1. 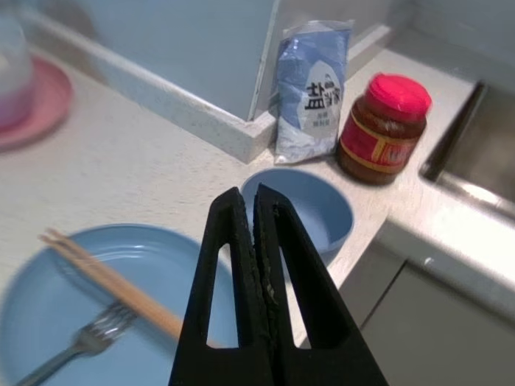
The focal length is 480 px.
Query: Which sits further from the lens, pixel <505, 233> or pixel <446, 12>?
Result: pixel <446, 12>
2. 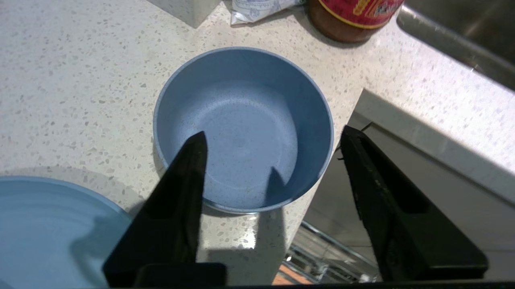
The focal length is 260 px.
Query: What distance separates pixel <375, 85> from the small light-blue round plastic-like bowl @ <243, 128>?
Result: 155 millimeters
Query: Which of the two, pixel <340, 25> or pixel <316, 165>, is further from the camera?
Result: pixel <340, 25>
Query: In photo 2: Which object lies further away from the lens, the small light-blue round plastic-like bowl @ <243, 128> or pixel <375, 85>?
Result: pixel <375, 85>
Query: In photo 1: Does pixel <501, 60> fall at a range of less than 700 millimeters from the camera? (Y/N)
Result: N
